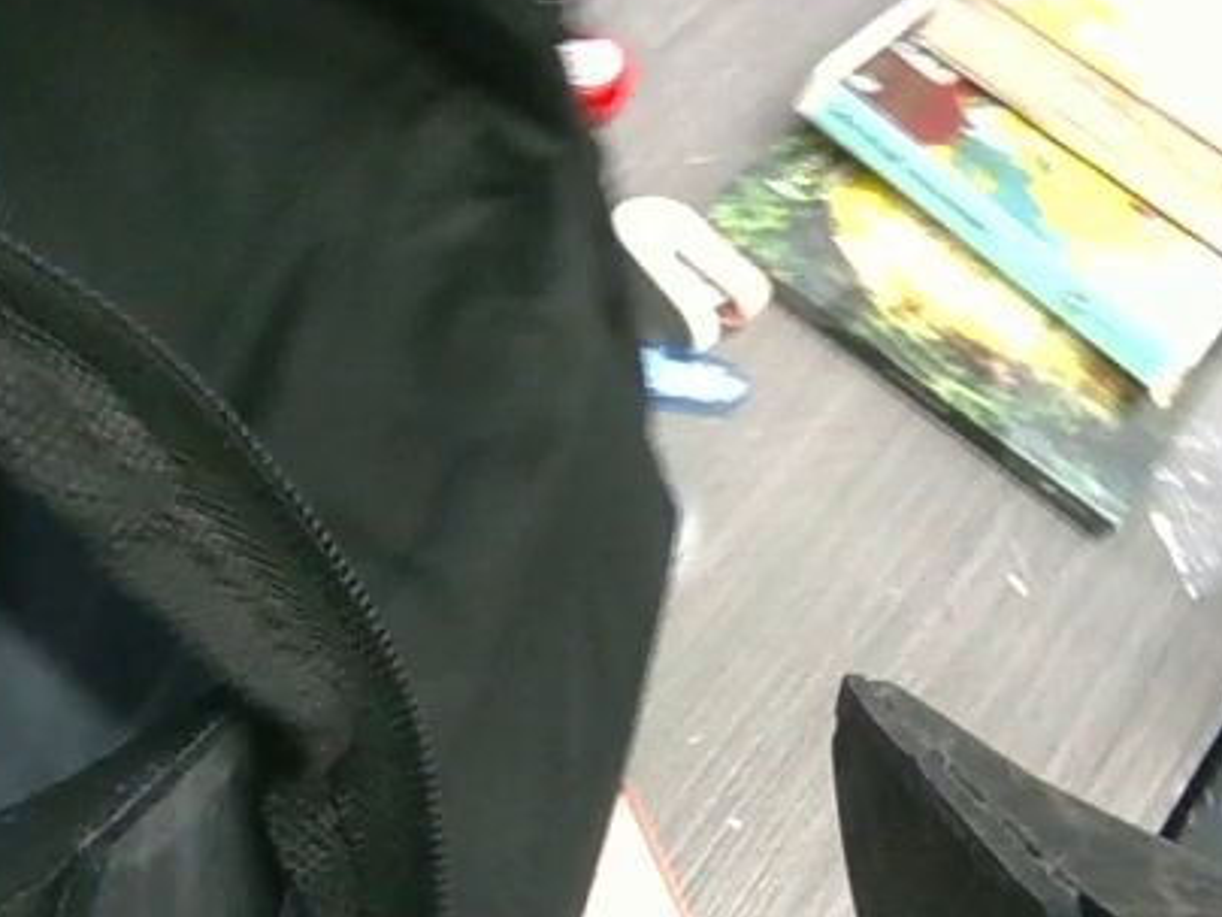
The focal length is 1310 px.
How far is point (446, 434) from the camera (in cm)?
25.8
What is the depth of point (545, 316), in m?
0.275
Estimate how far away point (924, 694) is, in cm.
50.5
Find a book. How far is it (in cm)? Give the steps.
Pixel: (902, 298)
Opposite edges: (744, 173), (1147, 487)
Size in pixels = sqrt((1147 - 744)^2 + (487 - 173)^2) = 511 px
Real size: about 21.9 cm
Depth = focal length * real size / size in pixels = 1310 * 21.9 / 511 = 56.1 cm
